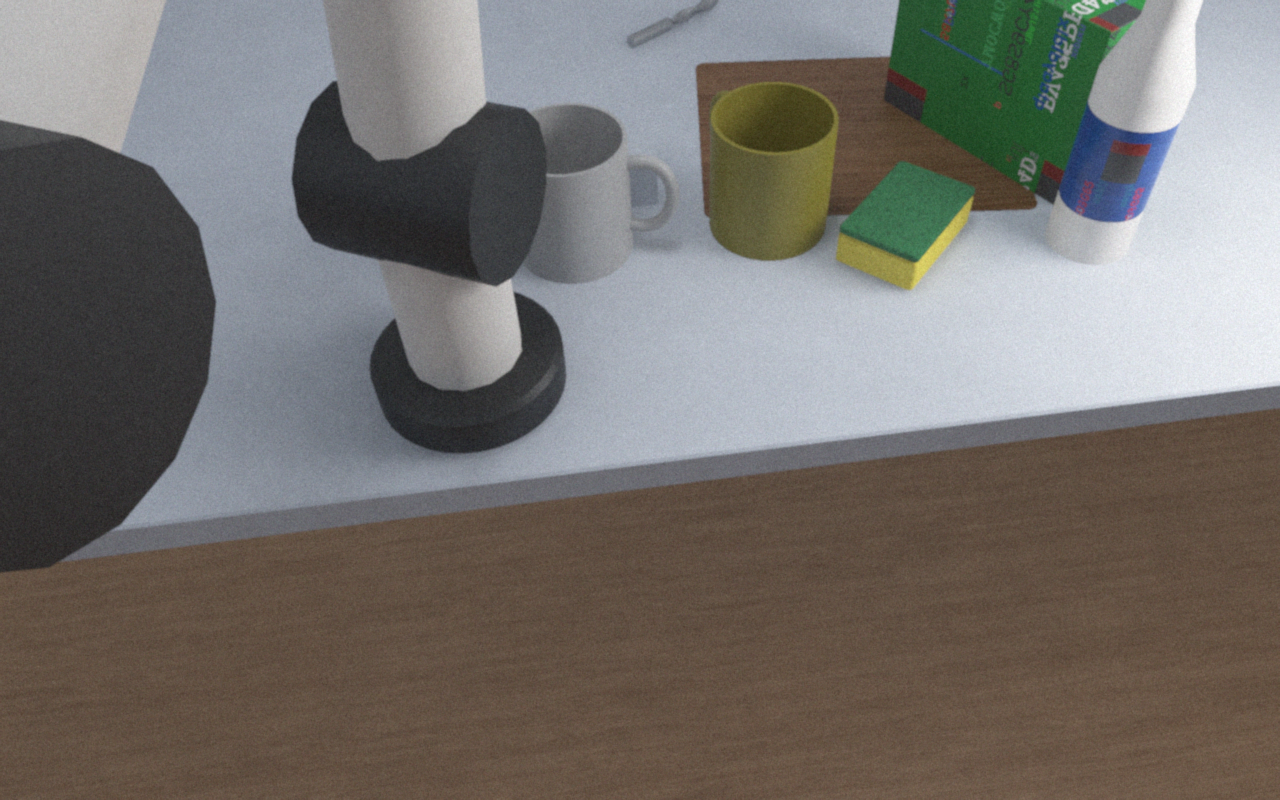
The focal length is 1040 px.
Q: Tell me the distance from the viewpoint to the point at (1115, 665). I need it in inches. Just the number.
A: 55.1
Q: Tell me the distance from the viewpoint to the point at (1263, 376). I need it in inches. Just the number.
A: 27.1
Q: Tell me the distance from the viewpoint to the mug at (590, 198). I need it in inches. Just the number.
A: 28.3
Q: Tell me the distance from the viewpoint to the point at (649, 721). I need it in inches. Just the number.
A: 54.1
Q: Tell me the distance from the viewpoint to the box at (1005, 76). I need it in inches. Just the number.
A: 31.1
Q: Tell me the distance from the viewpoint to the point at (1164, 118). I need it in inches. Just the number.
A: 26.4
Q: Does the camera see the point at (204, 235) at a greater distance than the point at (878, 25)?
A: No
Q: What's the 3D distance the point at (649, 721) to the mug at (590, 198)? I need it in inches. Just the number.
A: 34.1
